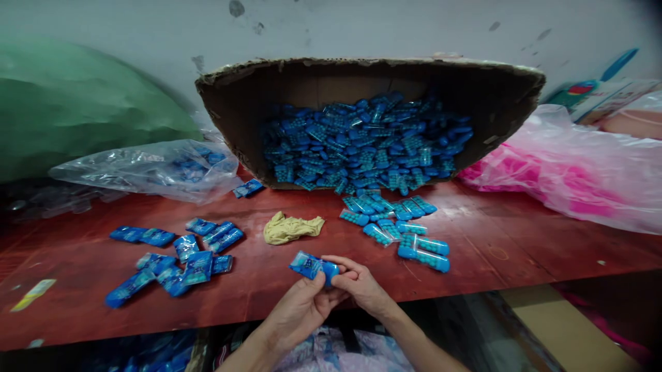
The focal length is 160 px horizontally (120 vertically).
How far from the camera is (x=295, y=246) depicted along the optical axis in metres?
0.37

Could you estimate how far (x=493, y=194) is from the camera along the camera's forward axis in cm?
48.9

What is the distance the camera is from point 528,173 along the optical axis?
44.2 cm

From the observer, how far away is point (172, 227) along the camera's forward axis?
0.41 meters

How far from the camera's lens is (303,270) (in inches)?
9.91

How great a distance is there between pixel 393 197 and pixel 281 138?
413 mm

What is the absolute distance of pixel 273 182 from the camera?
495mm

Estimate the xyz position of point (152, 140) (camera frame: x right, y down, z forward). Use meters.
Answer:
(-0.532, -0.184, 0.494)

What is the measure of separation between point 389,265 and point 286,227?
0.24 meters

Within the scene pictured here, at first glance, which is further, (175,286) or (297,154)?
(297,154)

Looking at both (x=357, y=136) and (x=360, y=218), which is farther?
(x=357, y=136)

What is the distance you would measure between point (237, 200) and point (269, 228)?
17.2cm

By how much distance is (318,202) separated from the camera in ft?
1.52

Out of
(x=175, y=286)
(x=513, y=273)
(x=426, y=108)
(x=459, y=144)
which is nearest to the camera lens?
(x=175, y=286)

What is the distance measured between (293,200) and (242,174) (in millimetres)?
249

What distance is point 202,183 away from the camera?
48.5cm

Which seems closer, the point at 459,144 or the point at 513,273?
the point at 513,273

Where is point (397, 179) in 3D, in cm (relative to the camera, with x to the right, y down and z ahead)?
(20.7, -2.2, 46.7)

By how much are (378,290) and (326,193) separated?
31.2 cm

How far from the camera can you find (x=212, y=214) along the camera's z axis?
442 mm

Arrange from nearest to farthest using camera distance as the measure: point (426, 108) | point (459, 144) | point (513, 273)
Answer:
point (513, 273), point (459, 144), point (426, 108)

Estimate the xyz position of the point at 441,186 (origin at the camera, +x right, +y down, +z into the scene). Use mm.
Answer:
(366, 4, 513)

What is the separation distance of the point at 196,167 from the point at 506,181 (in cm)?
91.5
